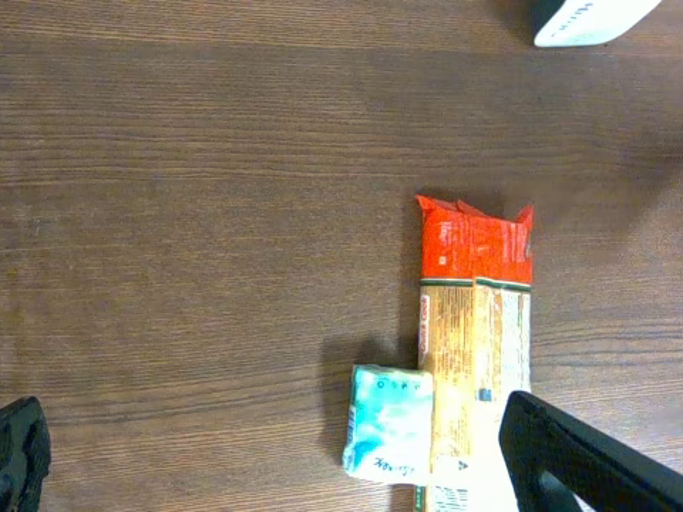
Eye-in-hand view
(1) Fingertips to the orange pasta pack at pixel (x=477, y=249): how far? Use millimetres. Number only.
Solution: 281
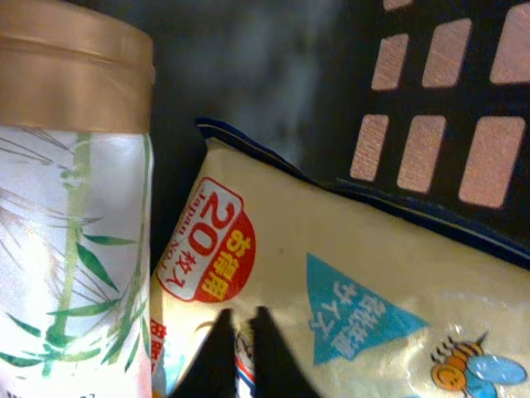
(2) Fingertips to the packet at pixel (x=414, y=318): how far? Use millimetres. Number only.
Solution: 42
